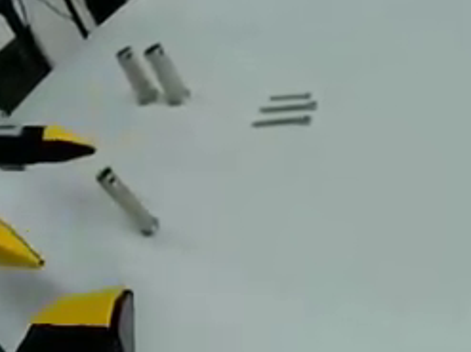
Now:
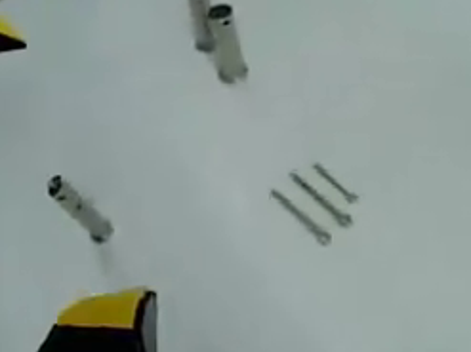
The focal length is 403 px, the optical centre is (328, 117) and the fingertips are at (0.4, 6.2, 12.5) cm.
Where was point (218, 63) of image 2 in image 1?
[166, 97]
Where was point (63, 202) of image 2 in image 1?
[110, 187]
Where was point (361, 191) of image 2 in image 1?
[311, 89]
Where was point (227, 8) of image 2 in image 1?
[157, 46]
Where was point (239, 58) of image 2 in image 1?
[180, 84]
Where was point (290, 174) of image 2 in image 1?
[259, 110]
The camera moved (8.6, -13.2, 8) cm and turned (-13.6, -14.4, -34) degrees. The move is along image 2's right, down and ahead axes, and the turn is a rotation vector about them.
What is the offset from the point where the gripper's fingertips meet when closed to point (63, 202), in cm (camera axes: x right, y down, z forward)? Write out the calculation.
In image 1: (110, 187)
Lens distortion: too large to triangulate
Depth ≈ 18.8 cm
Right of the camera ≈ -14.9 cm
Down from the camera ≈ 4.8 cm
Offset = (right, down, depth) - fingertips = (-14.9, 4.8, 18.8) - (0.4, 6.2, 12.5) = (-15.3, -1.4, 6.3) cm
Would the fingertips close on that exact spot? no
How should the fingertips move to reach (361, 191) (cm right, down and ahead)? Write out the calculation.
In image 1: (311, 89)
Lens distortion: small
Without the rotation = (311, 89) rotated by (13.6, 14.4, 34) degrees = (459, 18)
Parallax in y = 18 - 191 = -173 px
Pixels from centre = 18 - 117 = -99 px
Depth = (focal length * move down - pixels from centre * move ahead) / parallax = (403 * (-13.2) - (-99) * 8) / (-173) = (-5319.6 - (-792)) / (-173) = -4527.6 / (-173) = 26.2 cm
Right of the camera = (x - centre x) * depth / focal length = (361 - 328) * 26.2 / 403 = 2.1 cm
Down from the camera = (y - centre y) * depth / focal length = (191 - 117) * 26.2 / 403 = 4.8 cm
Offset = (right, down, depth) - fingertips = (2.1, 4.8, 26.2) - (0.4, 6.2, 12.5) = (1.7, -1.4, 13.7) cm
Would the fingertips close on that exact spot? no
